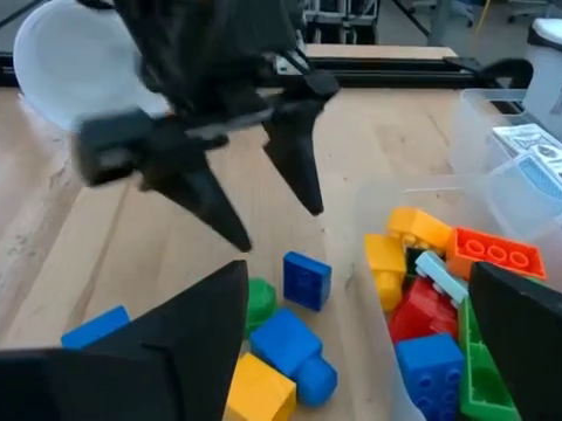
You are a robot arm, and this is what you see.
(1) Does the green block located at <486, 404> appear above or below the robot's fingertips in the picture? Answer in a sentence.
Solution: In the picture, the green block located at <486, 404> is below the robot's fingertips.
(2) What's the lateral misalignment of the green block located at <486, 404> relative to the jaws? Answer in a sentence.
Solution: The left/right gap between the gripper fingers and the green block located at <486, 404> measures 7.3 cm right.
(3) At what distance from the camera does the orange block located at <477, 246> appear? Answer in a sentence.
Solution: Seen from the camera, the orange block located at <477, 246> lies at a depth of 27.5 cm.
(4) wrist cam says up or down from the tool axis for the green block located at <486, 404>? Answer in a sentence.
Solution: As shown by the wrist cam, the gripper reaches the green block located at <486, 404> in aim by moving down.
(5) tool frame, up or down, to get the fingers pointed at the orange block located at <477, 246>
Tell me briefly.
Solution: Move the gripper down.
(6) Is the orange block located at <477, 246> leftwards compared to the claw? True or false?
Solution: False.
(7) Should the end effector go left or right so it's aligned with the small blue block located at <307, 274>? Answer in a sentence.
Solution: Horizontally, the small blue block located at <307, 274> is offset from the gripper to the left.
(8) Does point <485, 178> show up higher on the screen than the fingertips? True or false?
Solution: True.
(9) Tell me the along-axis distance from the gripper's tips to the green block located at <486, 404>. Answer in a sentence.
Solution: Looking down the gripper's axis, the fingertips are behind the green block located at <486, 404> by 5.3 cm.
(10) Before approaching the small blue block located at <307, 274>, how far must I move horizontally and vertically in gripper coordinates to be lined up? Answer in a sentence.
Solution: It's 2.5 cm left and 8.2 cm down in the gripper's frame.
